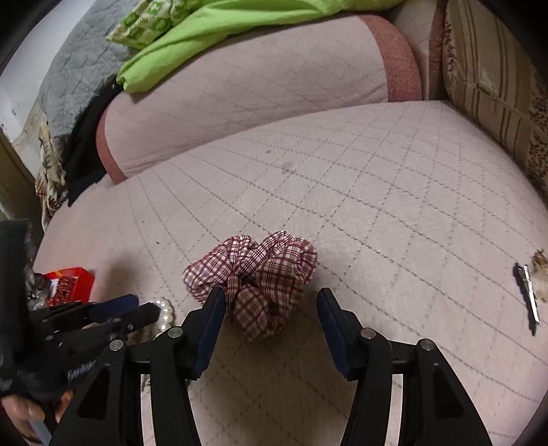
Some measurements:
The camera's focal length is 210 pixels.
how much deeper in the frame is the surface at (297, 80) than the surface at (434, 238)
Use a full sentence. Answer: In this image, the surface at (297, 80) is behind the surface at (434, 238) by roughly 6.3 in.
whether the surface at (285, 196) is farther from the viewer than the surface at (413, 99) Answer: No.
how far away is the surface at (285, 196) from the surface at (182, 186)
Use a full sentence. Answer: Going straight from the surface at (182, 186) to the surface at (285, 196) covers 6.4 in.
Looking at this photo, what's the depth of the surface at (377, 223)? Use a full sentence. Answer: Along the camera's viewing axis, the surface at (377, 223) is 6.0 in out.
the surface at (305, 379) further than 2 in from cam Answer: Yes.
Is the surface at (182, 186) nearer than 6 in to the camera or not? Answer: No.
